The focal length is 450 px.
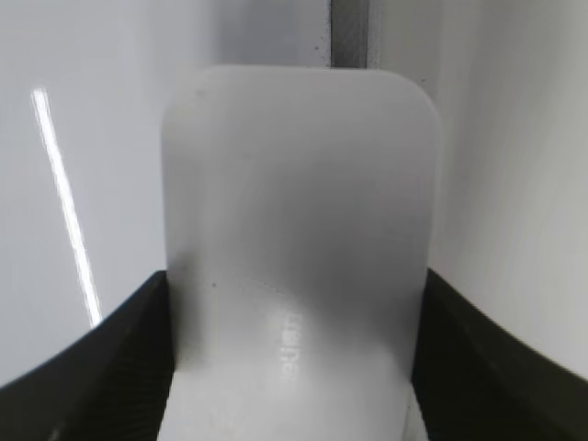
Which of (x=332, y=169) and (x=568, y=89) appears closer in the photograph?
(x=332, y=169)

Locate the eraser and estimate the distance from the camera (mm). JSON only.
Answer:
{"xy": [299, 220], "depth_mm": 98}

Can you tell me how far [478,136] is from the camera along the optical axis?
0.19 meters

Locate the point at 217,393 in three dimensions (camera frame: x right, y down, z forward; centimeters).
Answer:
(-1.9, 4.7, 11.1)

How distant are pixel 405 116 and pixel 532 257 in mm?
147

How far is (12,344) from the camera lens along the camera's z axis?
0.801 ft

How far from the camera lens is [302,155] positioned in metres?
0.10

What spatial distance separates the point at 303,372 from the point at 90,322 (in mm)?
168

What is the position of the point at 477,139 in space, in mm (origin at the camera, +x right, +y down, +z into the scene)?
(76, -27, 191)

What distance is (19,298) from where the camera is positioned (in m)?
0.23

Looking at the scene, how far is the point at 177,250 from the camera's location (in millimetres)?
102

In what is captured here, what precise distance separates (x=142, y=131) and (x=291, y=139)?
0.405 feet

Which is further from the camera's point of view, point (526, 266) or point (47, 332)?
point (47, 332)

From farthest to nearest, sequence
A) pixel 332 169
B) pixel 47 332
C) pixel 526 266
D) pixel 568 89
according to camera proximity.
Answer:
1. pixel 47 332
2. pixel 526 266
3. pixel 568 89
4. pixel 332 169

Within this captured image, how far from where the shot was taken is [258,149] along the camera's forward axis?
95mm

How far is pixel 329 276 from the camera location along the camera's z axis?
0.333ft

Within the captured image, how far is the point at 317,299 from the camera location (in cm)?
10.3

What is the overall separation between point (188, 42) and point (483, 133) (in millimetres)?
127
